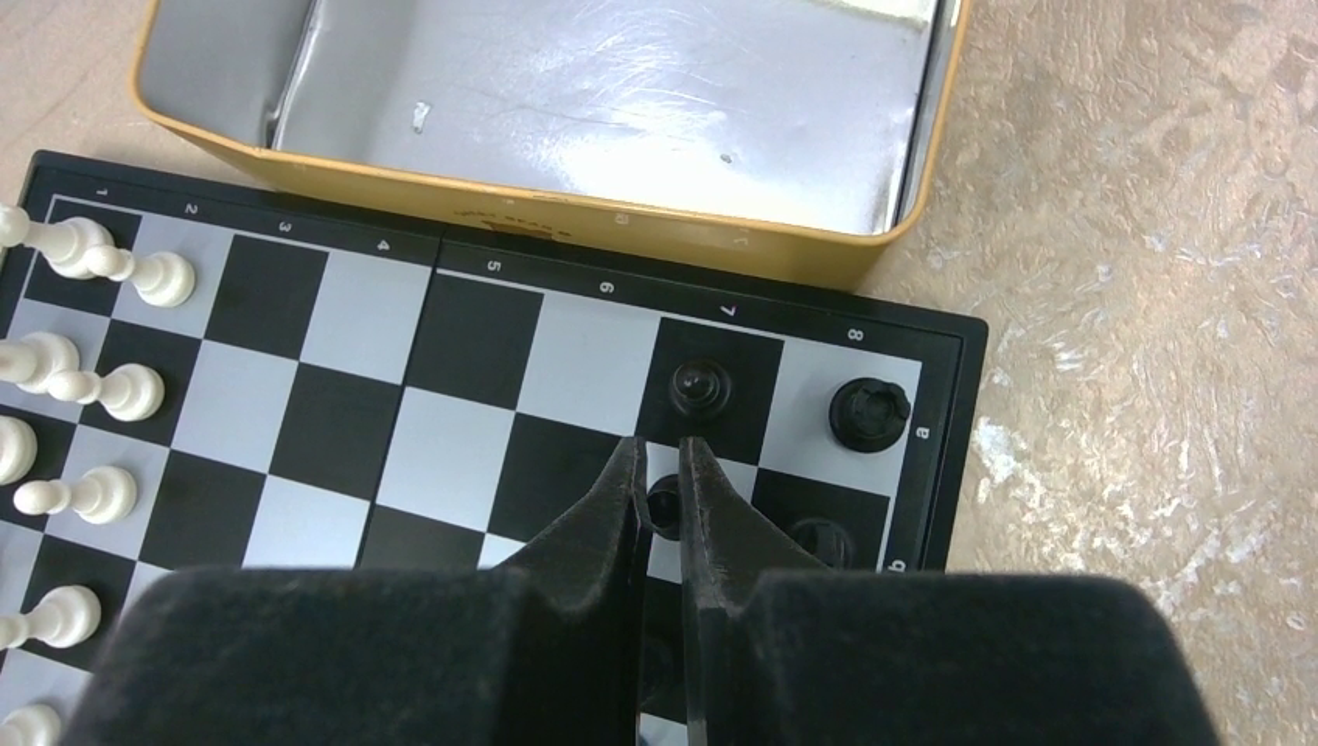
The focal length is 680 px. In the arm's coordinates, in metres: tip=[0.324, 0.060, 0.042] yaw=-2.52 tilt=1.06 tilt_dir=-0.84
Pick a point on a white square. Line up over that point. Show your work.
White square: pixel (451, 431)
Spot straight below the gripper: (687, 458)
Gap right in the picture ≈ -0.059 m
Gap up in the picture ≈ 0.007 m
Picture right, in the arm's axes = (cos(yaw), sin(yaw)) = (cos(-2.52), sin(-2.52)) = (-0.813, -0.582)
Picture up, in the arm's axes = (-sin(yaw), cos(yaw)) = (0.582, -0.813)
Move = gap right × picture right + gap up × picture up = -0.059 × (-0.813, -0.582) + 0.007 × (0.582, -0.813) = (0.052, 0.029) m
Goal = tip + move = (0.324, 0.060) + (0.052, 0.029) = (0.376, 0.089) m
Length of the move = √(0.052² + 0.029²) = 0.060 m
Already lined up (within 0.02 m)? 0.060 ≥ 0.02, so no
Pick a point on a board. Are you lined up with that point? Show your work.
Board: pixel (414, 366)
Spot straight below the gripper: (687, 458)
Gap right in the picture ≈ -0.070 m
Gap up in the picture ≈ 0.024 m
Picture right, in the arm's axes = (cos(yaw), sin(yaw)) = (cos(-2.52), sin(-2.52)) = (-0.813, -0.582)
Picture up, in the arm's axes = (-sin(yaw), cos(yaw)) = (0.582, -0.813)
Move = gap right × picture right + gap up × picture up = -0.070 × (-0.813, -0.582) + 0.024 × (0.582, -0.813) = (0.071, 0.021) m
Goal = tip + move = (0.324, 0.060) + (0.071, 0.021) = (0.395, 0.081) m
Length of the move = √(0.071² + 0.021²) = 0.074 m
Lined up (within 0.02 m)? 0.074 ≥ 0.02, so no
